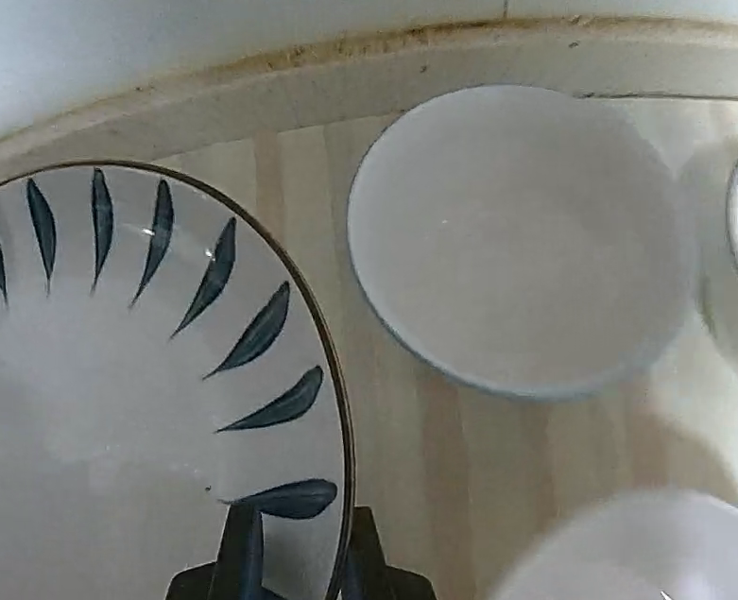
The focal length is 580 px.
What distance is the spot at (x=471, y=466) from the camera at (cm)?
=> 21.1 cm
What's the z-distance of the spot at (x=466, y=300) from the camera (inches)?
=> 9.2 in
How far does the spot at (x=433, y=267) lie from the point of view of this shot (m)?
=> 0.238 m
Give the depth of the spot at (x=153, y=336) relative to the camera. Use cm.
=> 13.4 cm
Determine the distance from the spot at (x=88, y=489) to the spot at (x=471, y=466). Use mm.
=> 138 mm
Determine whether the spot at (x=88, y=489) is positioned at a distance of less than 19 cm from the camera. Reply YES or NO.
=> YES
